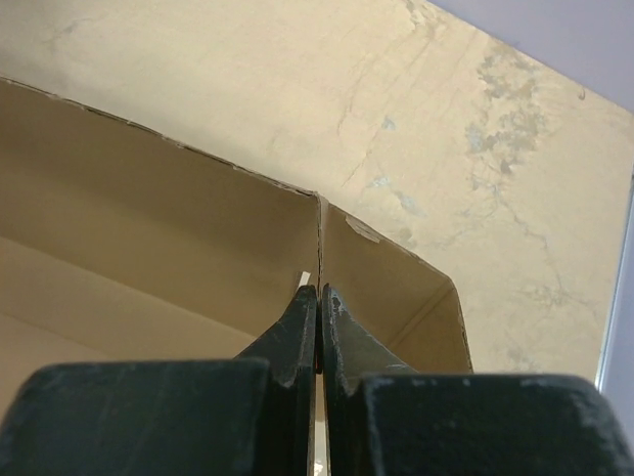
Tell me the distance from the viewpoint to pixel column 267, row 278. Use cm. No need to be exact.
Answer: Approximately 29 cm.
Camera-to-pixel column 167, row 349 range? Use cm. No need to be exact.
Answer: Close to 35 cm.
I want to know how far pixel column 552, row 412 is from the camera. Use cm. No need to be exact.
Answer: Maybe 3 cm.
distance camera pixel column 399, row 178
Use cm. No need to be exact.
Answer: Close to 44 cm.
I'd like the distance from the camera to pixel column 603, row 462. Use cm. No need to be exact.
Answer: Maybe 3 cm.
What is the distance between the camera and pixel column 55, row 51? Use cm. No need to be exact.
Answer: Pixel column 55, row 51 sits about 39 cm away.
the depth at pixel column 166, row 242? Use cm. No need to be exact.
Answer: 28 cm or so.
